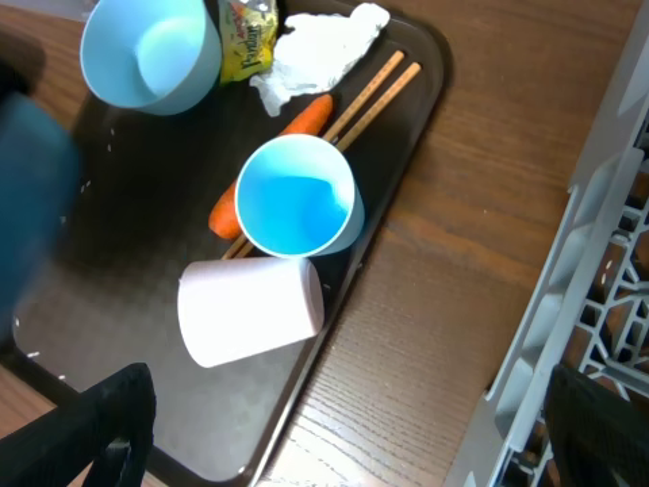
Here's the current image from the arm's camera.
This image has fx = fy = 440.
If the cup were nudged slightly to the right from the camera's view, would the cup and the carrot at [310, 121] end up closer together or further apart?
Closer together.
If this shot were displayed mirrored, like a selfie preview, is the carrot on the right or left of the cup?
Left.
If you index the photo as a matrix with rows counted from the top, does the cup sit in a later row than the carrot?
No.
